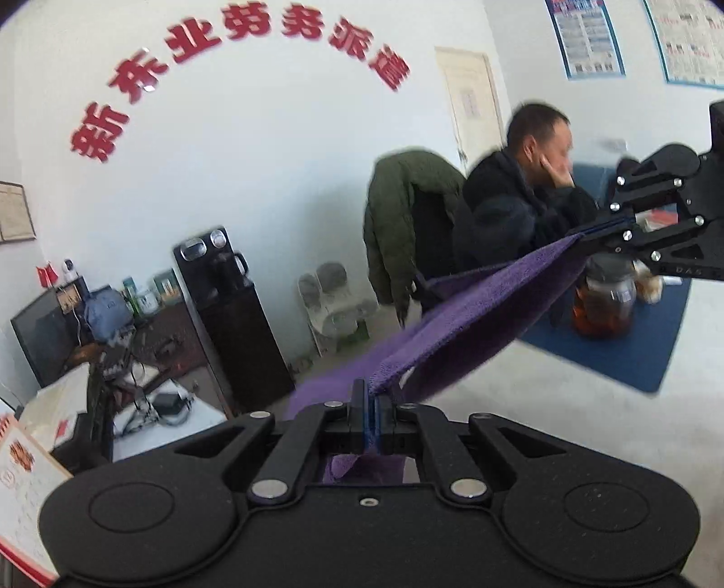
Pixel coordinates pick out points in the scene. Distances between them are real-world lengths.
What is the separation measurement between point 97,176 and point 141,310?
780 mm

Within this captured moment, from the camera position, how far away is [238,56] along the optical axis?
144.9 centimetres

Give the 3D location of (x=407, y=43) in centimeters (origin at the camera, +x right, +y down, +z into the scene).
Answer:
(30.4, -200.8, 196.8)

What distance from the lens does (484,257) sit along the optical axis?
83.1 cm

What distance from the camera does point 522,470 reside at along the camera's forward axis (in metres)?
0.061

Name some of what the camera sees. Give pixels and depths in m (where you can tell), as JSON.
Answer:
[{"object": "black water dispenser", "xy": [231, 312]}, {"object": "purple towel", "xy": [480, 317]}, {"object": "seated person", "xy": [521, 204], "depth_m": 0.765}, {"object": "blue mat", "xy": [634, 348], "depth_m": 0.452}]

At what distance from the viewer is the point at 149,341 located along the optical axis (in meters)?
1.021

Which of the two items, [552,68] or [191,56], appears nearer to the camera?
[191,56]

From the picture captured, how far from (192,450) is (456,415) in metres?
0.448

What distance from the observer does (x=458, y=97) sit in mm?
2329

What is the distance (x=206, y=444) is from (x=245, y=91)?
206.0 cm

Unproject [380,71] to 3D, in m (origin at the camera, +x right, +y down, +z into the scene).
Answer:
(0.090, -1.648, 1.933)

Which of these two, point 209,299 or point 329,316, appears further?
point 329,316

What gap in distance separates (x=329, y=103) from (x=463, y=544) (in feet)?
7.326

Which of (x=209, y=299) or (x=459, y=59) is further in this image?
(x=459, y=59)

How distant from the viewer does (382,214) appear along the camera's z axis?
1.276 meters

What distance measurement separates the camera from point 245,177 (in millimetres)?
1700

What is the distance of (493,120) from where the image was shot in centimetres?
259.9
